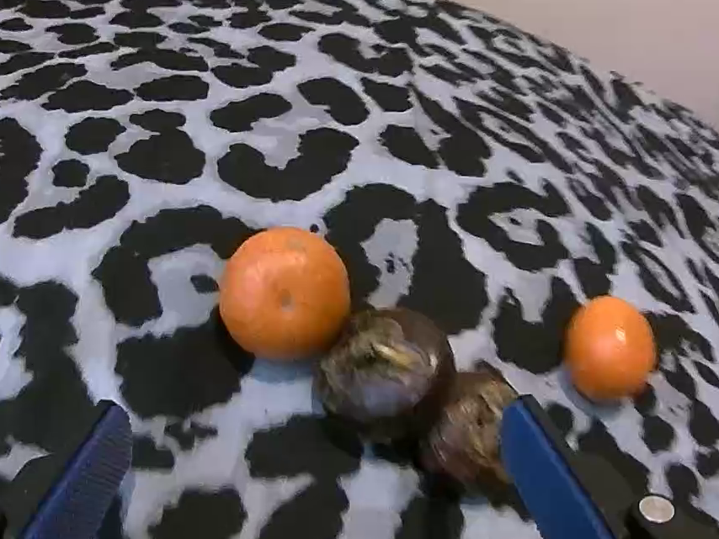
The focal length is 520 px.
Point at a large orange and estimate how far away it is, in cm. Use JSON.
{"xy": [285, 292], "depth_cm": 14.5}
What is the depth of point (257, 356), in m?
0.156
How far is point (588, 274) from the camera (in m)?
0.220
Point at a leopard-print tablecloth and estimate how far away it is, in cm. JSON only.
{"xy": [69, 178], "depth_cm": 18.1}
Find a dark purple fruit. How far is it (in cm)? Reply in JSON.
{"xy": [382, 367], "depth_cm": 13.9}
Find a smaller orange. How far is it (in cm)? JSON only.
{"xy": [609, 349], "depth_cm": 16.8}
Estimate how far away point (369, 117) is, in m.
0.248
